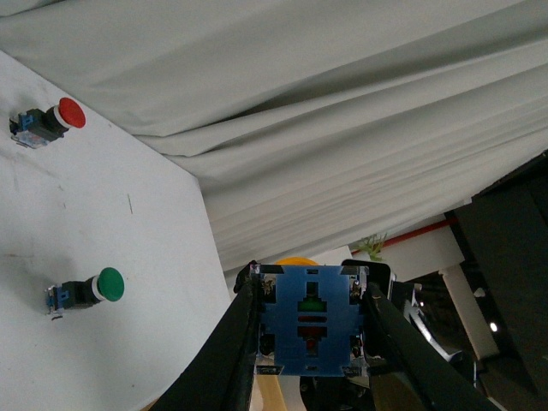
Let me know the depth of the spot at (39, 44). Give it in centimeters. ~42.4 cm
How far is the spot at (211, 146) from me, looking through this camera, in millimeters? ~796 mm
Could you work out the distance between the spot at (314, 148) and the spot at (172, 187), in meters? ~0.392 m
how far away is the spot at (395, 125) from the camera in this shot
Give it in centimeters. ~92.0 cm
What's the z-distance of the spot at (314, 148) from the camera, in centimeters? ~94.0 cm
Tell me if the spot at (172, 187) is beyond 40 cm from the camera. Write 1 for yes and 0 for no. 1
